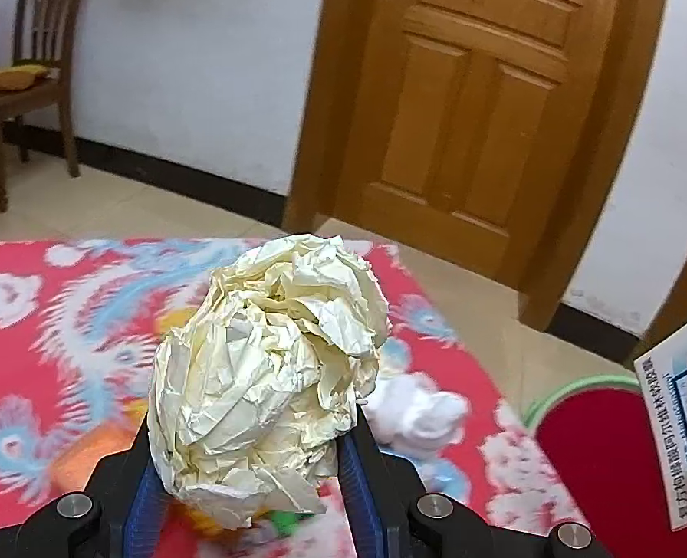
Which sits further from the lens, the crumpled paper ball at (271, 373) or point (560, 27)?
Looks like point (560, 27).
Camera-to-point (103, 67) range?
Depth: 1.55 m.
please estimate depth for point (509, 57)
About 1.36 m from the camera.
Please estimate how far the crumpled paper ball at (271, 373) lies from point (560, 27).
approx 1.60 m
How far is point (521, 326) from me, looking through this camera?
I'd say 1.52 m.
